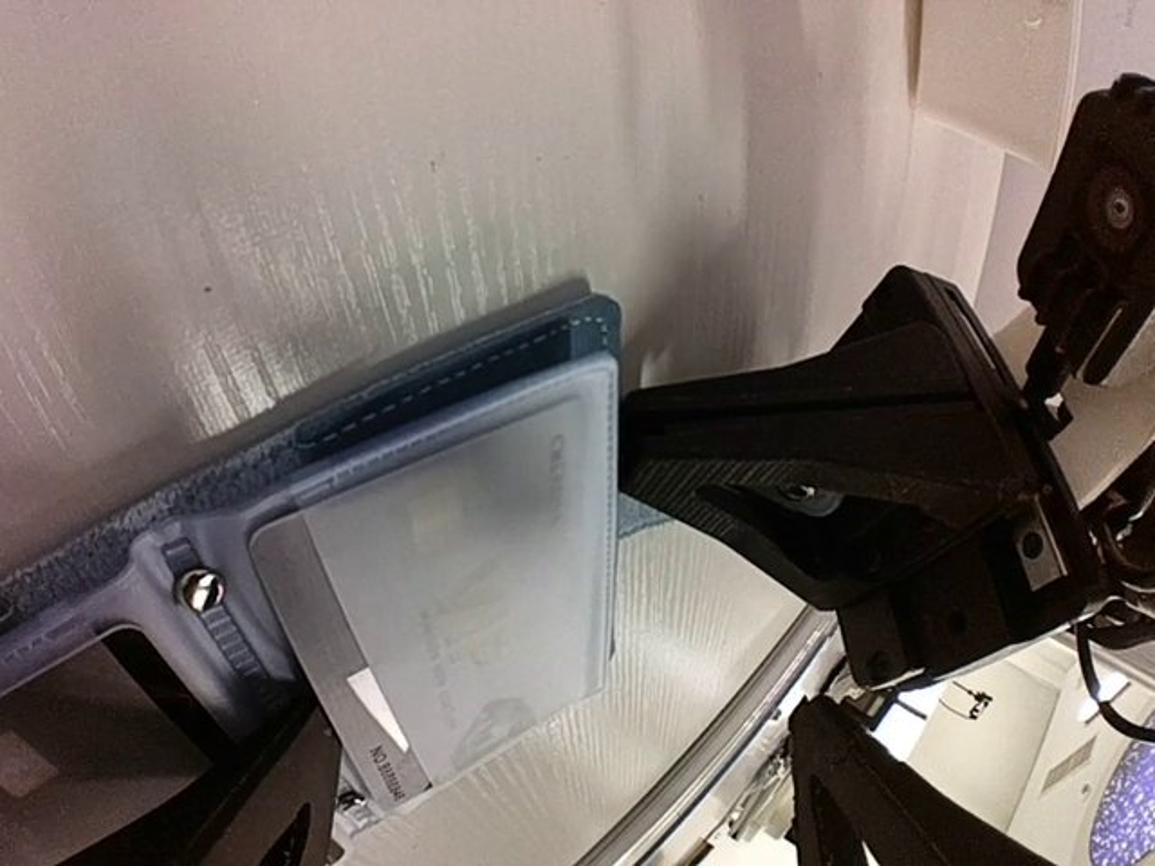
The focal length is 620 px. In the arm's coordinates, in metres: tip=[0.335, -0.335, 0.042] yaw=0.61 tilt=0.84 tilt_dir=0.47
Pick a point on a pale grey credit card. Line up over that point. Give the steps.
Pale grey credit card: at (452, 571)
Going straight down, the gripper lands at: (459, 660)
Offset right in the picture ≈ 0.002 m
Offset up in the picture ≈ 0.023 m
Picture right, in the arm's axes = (cos(yaw), sin(yaw)) = (cos(0.61), sin(0.61)) = (0.820, 0.573)
Picture up, in the arm's axes = (-sin(yaw), cos(yaw)) = (-0.573, 0.820)
Move = offset right × picture right + offset up × picture up = 0.002 × (0.820, 0.573) + 0.023 × (-0.573, 0.820) = (-0.012, 0.020) m
Goal = tip + move = (0.335, -0.335) + (-0.012, 0.020) = (0.323, -0.315) m
Length of the move = √((-0.012)² + 0.020²) = 0.023 m
Lined up to begin with (within 0.02 m)? 0.023 ≥ 0.02, so no
